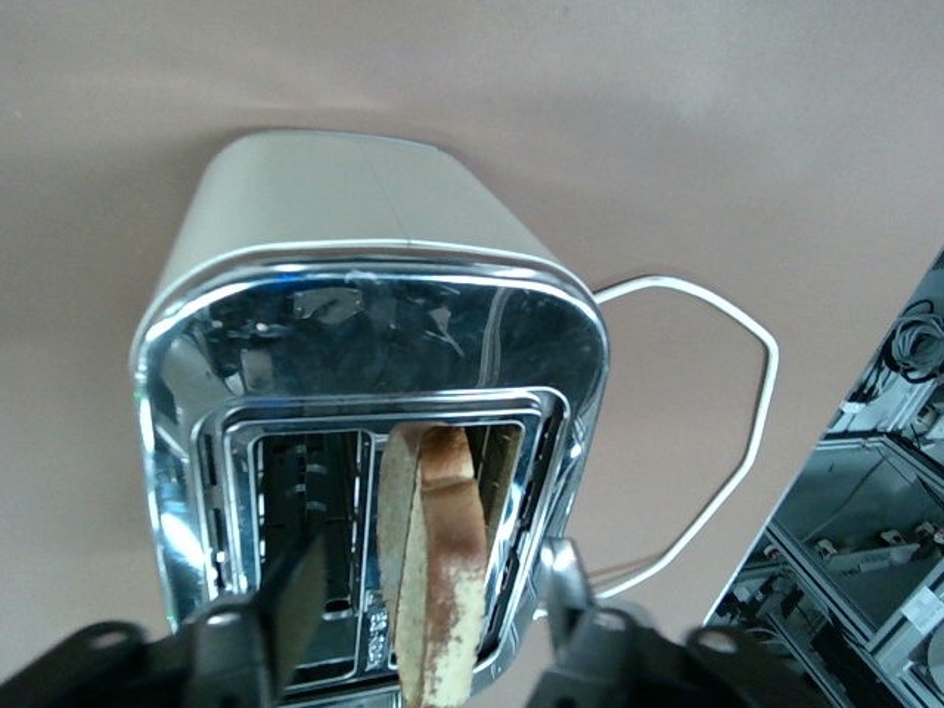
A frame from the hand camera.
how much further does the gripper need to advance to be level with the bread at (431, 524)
1.6 cm
